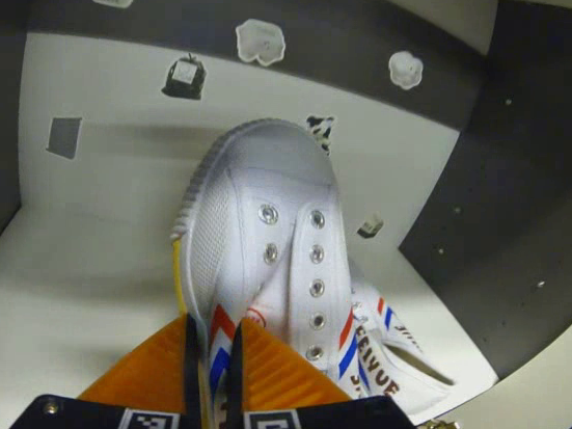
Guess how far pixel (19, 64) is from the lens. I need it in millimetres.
Approximately 195 mm.
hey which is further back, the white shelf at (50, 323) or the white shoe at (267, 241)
I think the white shelf.
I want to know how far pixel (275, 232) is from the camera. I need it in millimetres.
The depth is 166 mm.
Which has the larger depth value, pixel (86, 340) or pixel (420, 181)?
Pixel (420, 181) is further away.
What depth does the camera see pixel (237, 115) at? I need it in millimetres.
It's 308 mm away.
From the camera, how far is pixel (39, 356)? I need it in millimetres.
Its depth is about 164 mm.
